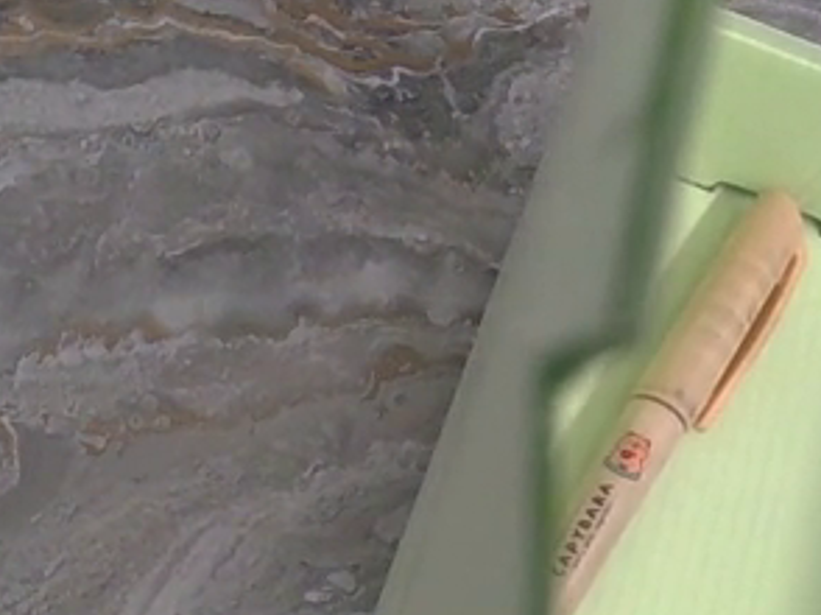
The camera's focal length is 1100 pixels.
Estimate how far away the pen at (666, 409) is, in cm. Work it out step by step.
Actual span ≈ 1.5 cm
Edge pixels: (636, 391), (700, 430)
Span in pixels = √((700 - 636)² + (430 - 391)²) = 75 px
Depth = focal length · actual span / span in pixels = 1100 · 1.5 / 75 = 22.0 cm
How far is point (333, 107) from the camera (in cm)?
24.5
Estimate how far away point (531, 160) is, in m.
0.247
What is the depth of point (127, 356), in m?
0.220
